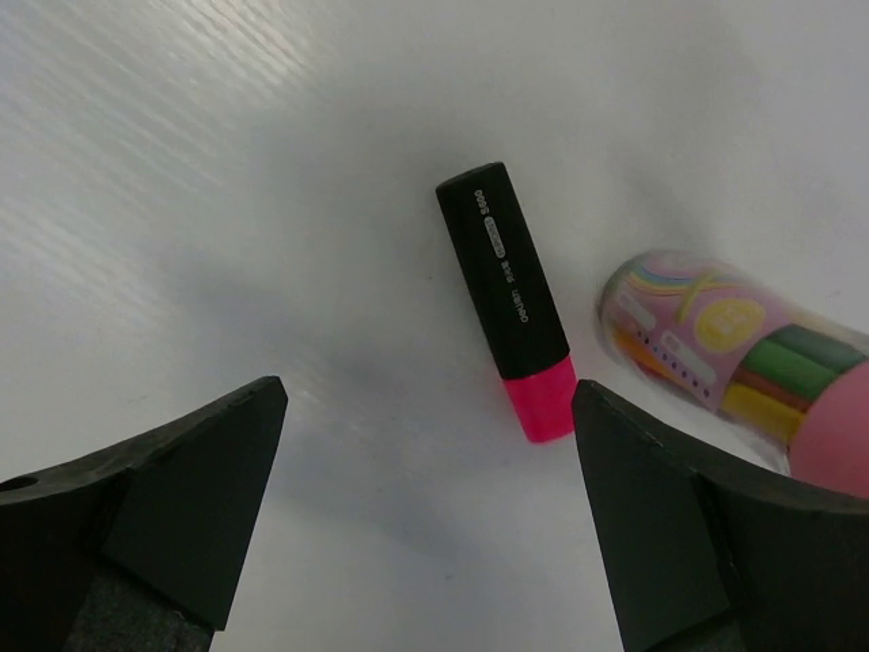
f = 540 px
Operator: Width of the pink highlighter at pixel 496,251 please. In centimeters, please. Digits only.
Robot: 2.5
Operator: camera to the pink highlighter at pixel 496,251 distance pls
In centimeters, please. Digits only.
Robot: 17.4
